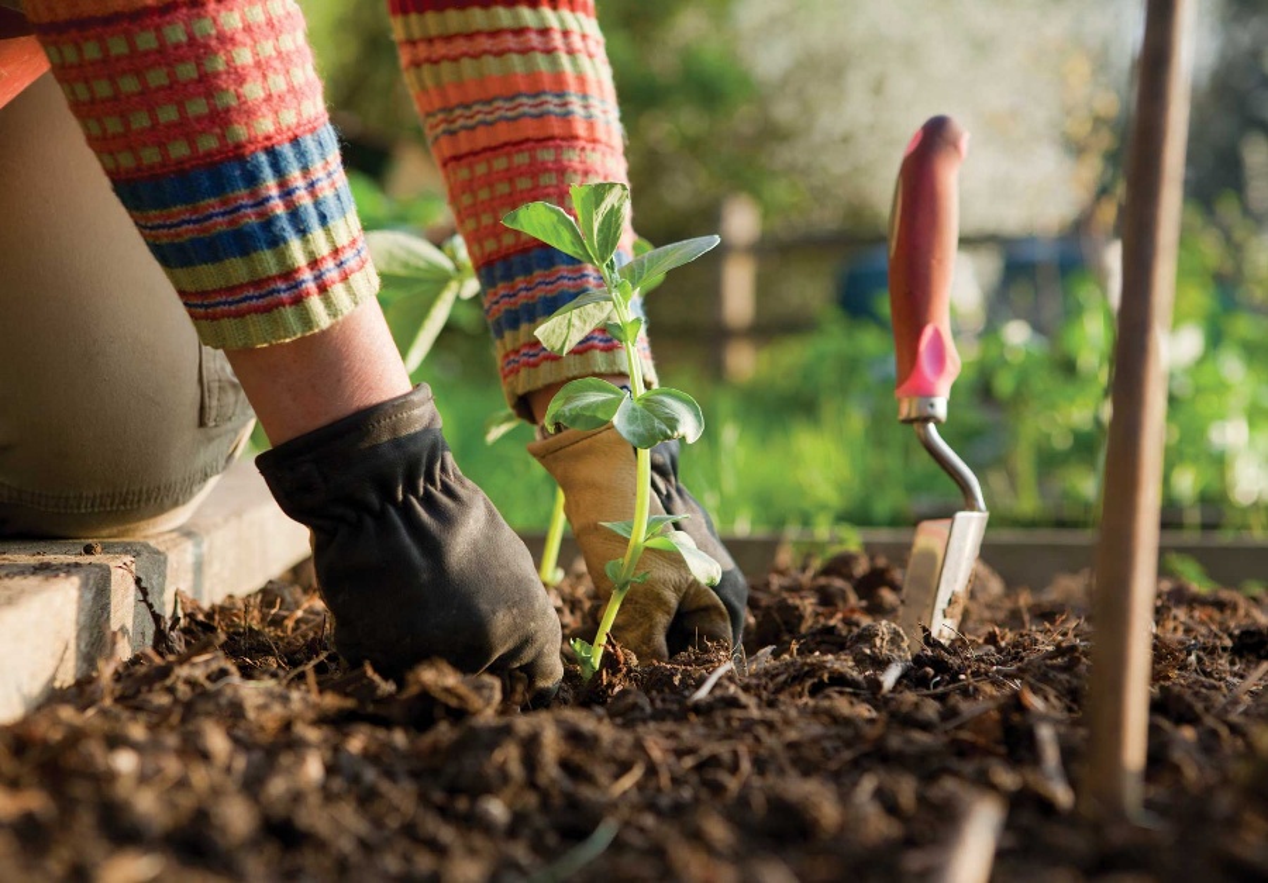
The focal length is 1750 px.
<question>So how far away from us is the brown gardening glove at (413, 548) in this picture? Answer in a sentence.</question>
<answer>Its depth is about 77 cm.</answer>
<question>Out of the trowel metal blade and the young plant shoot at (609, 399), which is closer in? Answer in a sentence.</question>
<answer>The young plant shoot is the nearer one.</answer>
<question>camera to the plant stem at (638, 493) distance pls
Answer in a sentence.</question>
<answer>The plant stem at (638, 493) sits about 81 cm away.</answer>
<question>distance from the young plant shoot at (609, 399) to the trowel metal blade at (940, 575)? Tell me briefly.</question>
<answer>Roughly 24 cm in a straight line.</answer>
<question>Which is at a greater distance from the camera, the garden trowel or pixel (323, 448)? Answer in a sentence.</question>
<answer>The garden trowel is farther.</answer>
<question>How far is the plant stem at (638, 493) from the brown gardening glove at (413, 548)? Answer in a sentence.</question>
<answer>It comes to 11 cm.</answer>
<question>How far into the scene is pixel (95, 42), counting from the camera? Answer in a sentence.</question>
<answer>Pixel (95, 42) sits about 73 cm away.</answer>
